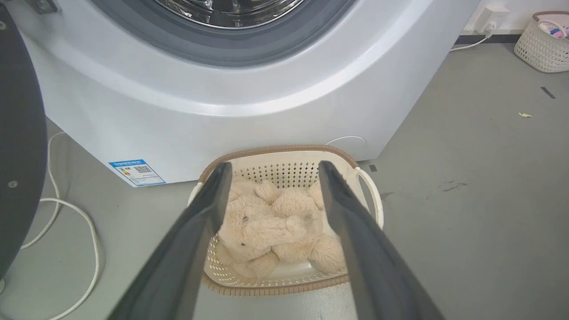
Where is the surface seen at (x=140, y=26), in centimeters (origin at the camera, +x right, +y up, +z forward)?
(-16.8, 15.3, 25.1)

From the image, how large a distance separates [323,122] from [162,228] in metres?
0.427

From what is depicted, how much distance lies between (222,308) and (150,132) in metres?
0.359

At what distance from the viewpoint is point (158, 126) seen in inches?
14.14

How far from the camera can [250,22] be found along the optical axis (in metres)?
0.337

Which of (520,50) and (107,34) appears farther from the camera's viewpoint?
(520,50)

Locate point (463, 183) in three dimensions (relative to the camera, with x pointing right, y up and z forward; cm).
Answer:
(47.6, -7.7, 55.2)

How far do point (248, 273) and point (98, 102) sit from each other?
0.363 metres

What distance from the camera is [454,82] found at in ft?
2.536

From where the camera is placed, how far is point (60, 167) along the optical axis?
57.9 cm

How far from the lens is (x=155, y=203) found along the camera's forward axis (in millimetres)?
524

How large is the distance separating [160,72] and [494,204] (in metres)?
0.772

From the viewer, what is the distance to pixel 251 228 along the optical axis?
353 mm

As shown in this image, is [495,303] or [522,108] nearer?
[495,303]

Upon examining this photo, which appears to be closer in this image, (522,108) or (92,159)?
(92,159)

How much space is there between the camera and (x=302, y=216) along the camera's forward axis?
1.282 feet

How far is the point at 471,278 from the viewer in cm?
42.6

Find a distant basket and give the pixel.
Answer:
(543,42)
